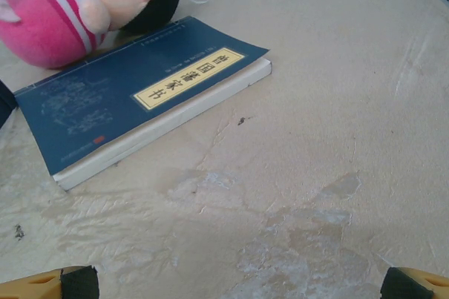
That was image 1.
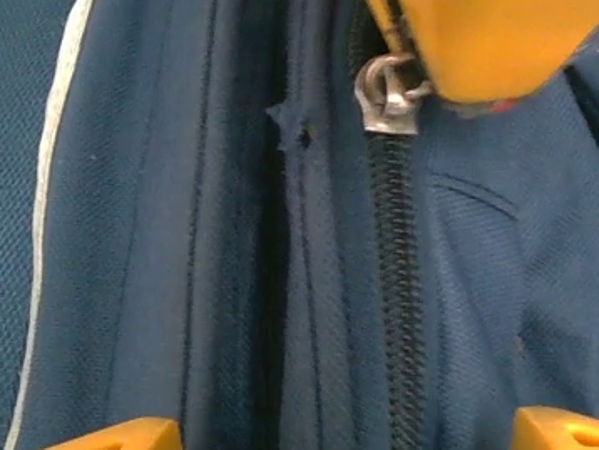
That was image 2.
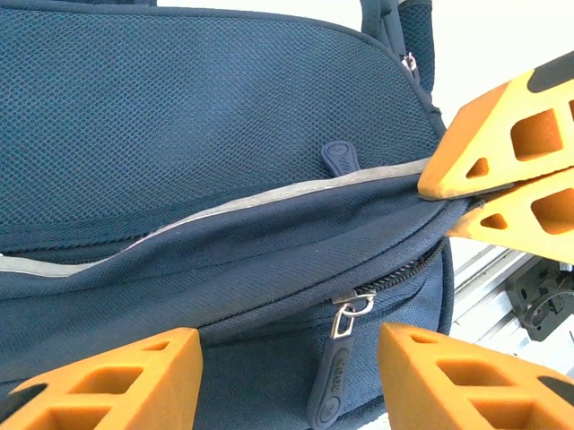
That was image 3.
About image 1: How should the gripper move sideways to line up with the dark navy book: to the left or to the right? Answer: left
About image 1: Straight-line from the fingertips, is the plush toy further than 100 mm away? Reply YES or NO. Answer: YES
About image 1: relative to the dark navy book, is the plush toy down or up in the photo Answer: up
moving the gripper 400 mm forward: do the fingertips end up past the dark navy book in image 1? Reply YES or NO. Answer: YES
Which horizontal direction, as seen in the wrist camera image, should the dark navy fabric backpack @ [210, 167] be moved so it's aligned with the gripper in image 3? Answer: right
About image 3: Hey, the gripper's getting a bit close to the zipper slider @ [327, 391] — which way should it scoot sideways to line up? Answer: right
